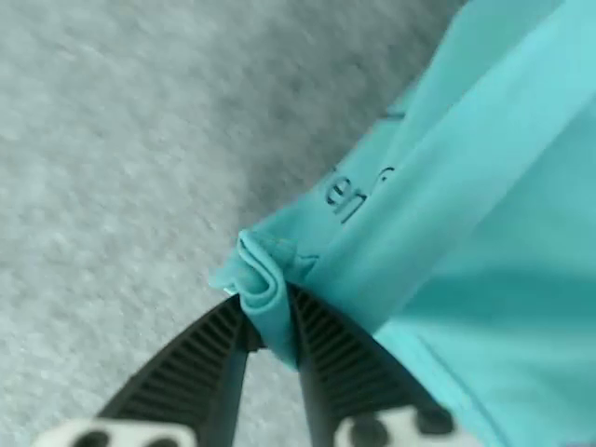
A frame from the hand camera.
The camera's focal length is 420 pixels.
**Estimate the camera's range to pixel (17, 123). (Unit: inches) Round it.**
9

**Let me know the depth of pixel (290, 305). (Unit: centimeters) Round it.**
12

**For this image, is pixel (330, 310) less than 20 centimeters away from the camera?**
yes

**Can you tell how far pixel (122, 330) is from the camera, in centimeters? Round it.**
23

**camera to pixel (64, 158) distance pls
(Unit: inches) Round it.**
9

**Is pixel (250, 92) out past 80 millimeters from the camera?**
yes

